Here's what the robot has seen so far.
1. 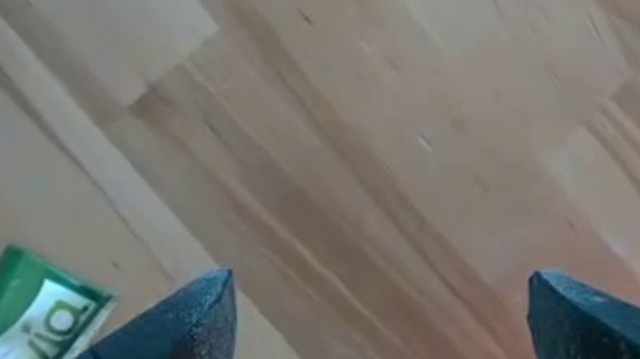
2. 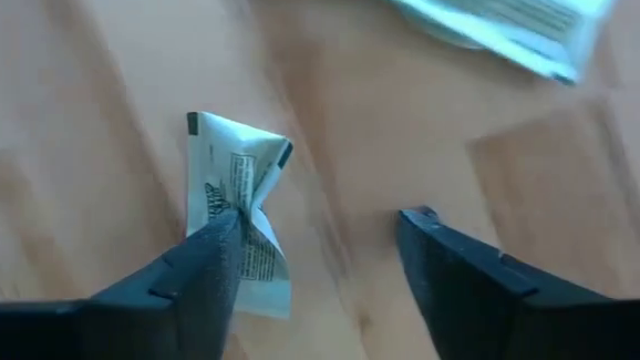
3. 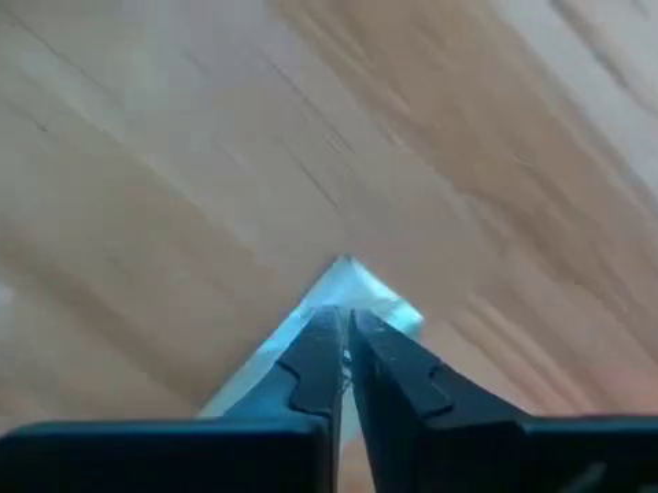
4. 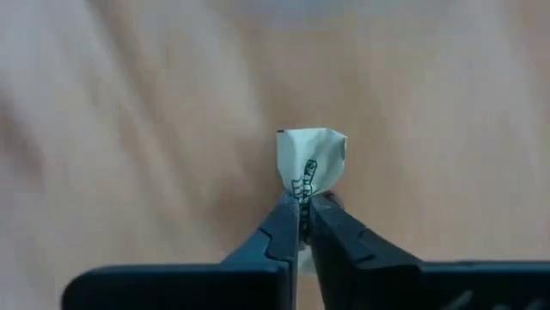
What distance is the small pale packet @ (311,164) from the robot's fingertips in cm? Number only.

1.8

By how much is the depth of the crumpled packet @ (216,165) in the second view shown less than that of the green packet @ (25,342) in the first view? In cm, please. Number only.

6.5

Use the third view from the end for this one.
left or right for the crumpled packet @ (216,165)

left

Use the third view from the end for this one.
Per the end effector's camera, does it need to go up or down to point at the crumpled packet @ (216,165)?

up

